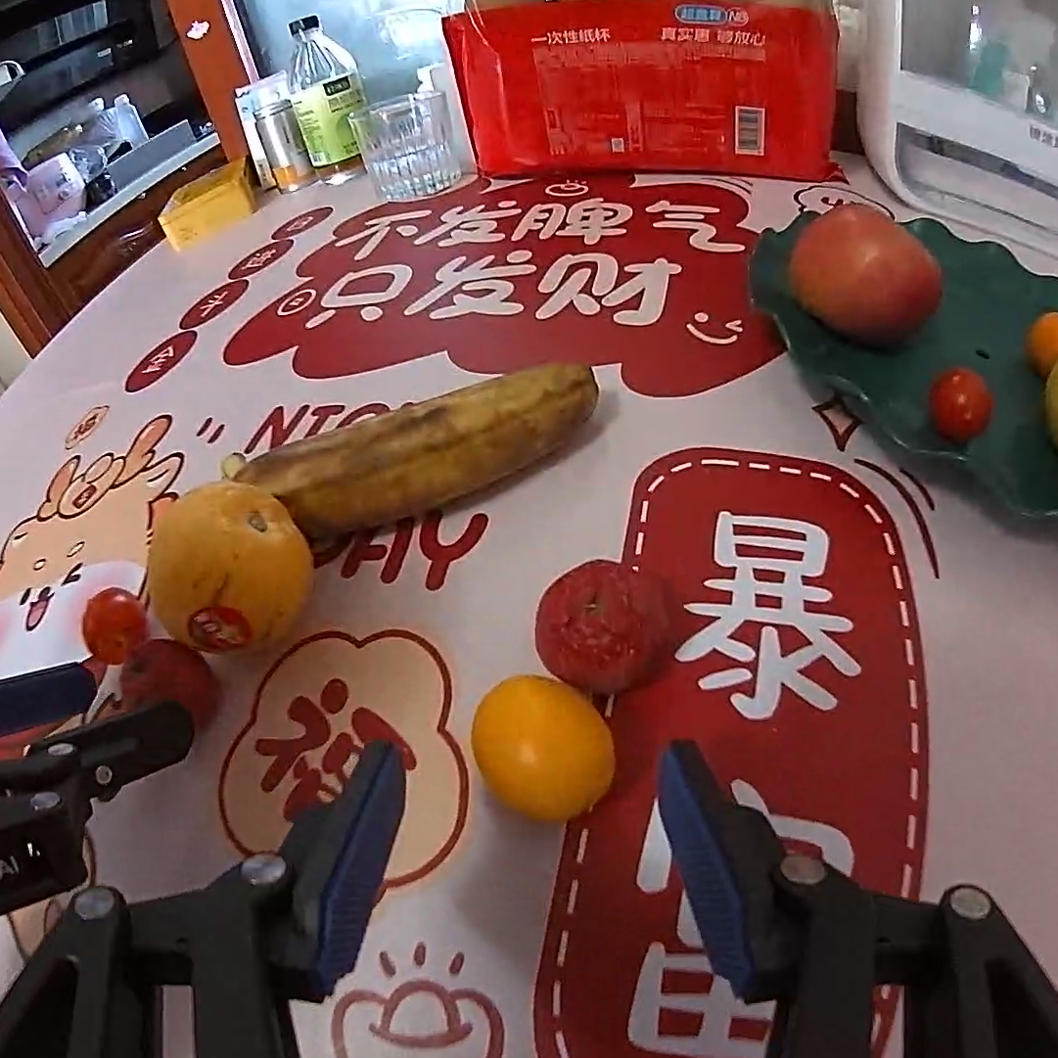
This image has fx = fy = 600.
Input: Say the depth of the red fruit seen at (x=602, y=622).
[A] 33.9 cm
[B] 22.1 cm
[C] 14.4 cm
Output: C
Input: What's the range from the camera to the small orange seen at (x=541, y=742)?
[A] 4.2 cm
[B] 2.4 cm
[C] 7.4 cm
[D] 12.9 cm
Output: D
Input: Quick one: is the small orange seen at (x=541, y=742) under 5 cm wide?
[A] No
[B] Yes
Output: B
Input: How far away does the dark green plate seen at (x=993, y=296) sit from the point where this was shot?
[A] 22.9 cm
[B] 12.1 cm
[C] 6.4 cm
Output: A
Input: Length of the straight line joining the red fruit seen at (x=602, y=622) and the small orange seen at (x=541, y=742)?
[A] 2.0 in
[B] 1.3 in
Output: B
